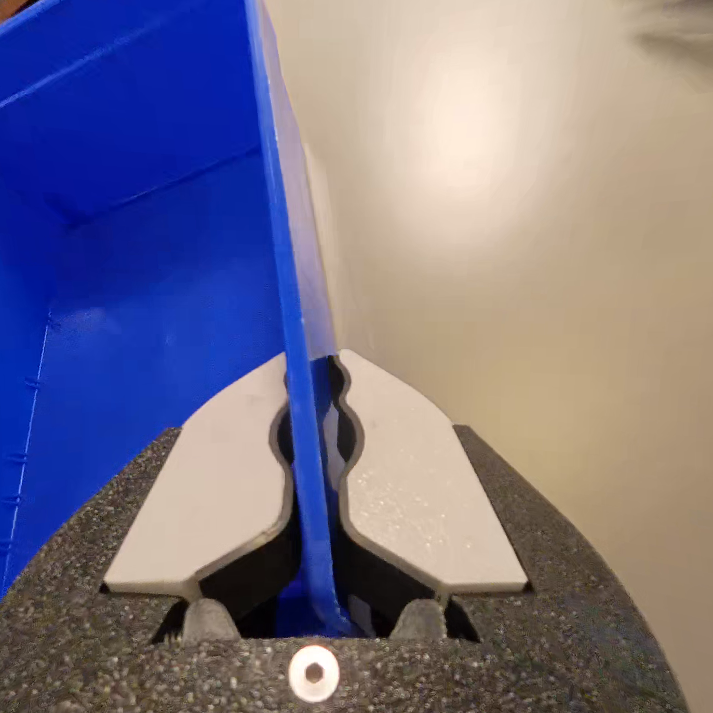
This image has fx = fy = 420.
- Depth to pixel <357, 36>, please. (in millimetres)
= 306
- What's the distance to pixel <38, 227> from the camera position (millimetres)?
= 271
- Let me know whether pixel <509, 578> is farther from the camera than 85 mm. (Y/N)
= N
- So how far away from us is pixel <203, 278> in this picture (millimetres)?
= 243
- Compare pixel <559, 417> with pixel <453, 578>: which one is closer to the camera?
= pixel <453, 578>
